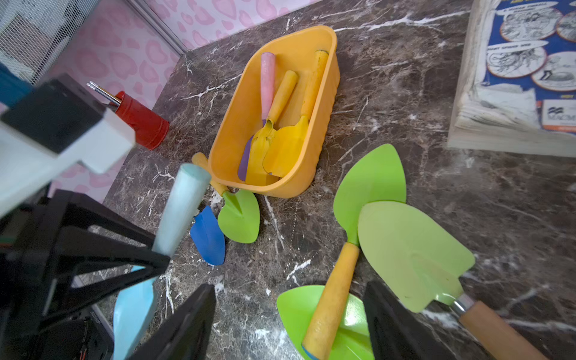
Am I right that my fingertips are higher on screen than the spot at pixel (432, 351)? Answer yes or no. yes
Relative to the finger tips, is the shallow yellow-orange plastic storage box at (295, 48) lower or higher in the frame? higher
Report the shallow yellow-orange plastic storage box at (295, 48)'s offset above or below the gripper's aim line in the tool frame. 4.8 in up
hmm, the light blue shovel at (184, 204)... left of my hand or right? left
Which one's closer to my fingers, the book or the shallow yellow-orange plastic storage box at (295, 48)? the book
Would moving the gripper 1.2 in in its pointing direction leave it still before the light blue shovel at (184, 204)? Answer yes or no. yes
